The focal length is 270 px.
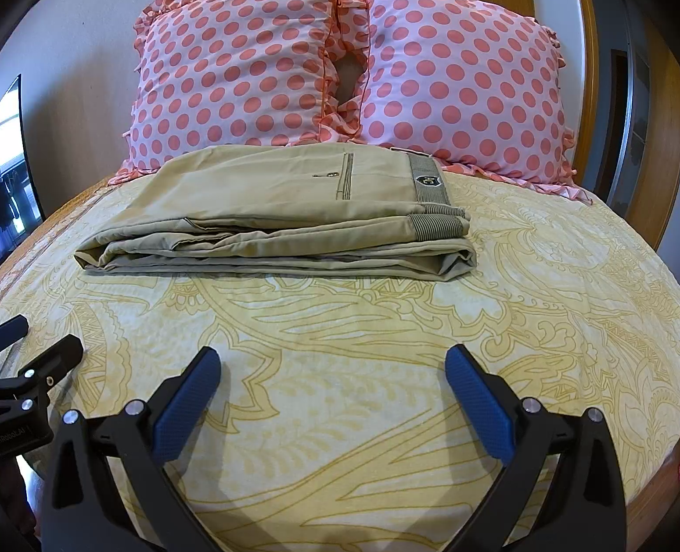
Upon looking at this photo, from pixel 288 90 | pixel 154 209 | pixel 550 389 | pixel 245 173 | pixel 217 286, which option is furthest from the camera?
pixel 288 90

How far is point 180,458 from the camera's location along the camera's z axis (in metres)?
0.07

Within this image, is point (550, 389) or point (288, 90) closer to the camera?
point (550, 389)

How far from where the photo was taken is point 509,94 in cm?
28.3

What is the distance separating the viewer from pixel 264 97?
0.35 m

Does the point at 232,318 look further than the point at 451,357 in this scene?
Yes

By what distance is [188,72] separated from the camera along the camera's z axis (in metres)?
0.32

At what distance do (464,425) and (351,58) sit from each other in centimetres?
57.0

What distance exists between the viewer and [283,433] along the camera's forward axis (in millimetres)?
87

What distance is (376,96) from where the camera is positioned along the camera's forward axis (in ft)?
1.18

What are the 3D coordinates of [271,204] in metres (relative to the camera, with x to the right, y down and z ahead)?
(-0.044, -0.046, 0.164)

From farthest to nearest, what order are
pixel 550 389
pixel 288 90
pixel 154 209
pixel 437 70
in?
pixel 288 90
pixel 437 70
pixel 154 209
pixel 550 389

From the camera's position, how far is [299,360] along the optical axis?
0.11 metres

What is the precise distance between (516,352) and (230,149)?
1.205 ft

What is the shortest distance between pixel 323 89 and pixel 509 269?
0.40 metres

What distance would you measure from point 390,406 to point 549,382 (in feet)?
0.27

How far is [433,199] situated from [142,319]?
0.23 meters

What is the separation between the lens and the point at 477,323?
12.8 centimetres

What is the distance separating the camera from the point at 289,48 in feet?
1.03

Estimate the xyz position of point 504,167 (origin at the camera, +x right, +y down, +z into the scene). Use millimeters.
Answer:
(262, -173, 346)

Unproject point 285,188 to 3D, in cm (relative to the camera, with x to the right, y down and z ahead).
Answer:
(-4.6, -7.4, 21.8)

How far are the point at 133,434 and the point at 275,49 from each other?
0.49 m

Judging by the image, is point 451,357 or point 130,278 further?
point 130,278
